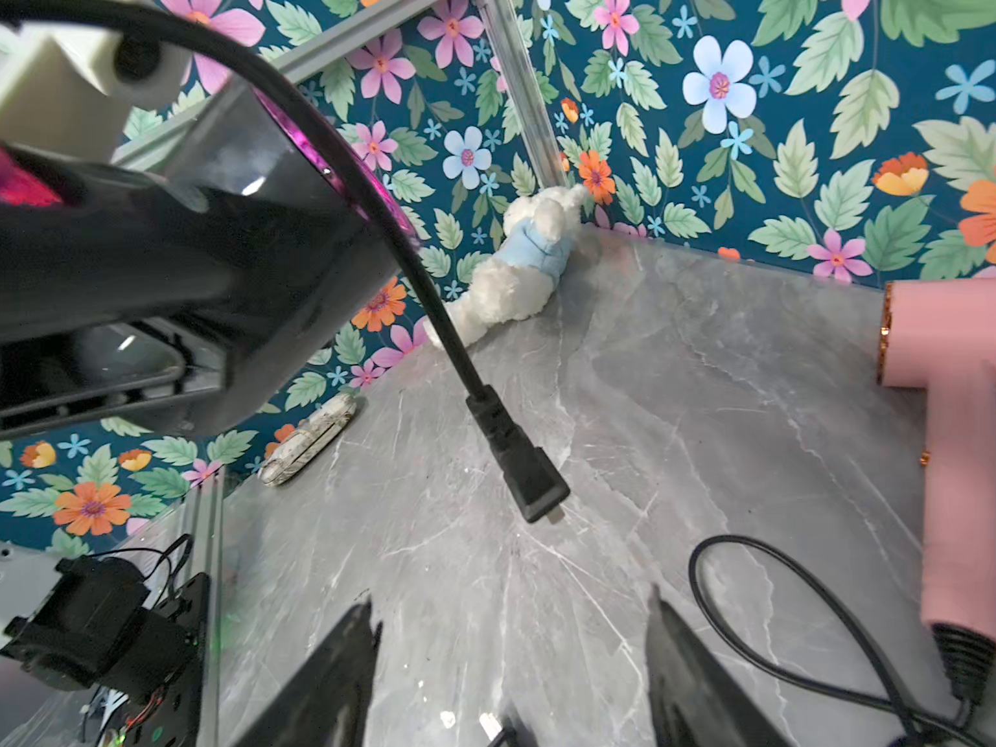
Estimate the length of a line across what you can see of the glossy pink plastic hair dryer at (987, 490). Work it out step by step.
Real span ≈ 22.8 cm
Edge pixels: (987, 278), (987, 674)
Span in pixels = 674 − 278 = 396 px
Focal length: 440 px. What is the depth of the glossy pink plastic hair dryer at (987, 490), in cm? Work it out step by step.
Distance = focal length × real span ÷ span in pixels = 440 × 22.8 ÷ 396 = 25.3 cm
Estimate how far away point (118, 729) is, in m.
0.436
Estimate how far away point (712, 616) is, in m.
0.290
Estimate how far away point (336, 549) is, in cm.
49.2
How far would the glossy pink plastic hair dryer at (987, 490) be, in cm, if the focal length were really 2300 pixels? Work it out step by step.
Distance = focal length × real span ÷ span in pixels = 2300 × 22.8 ÷ 396 = 132.4 cm
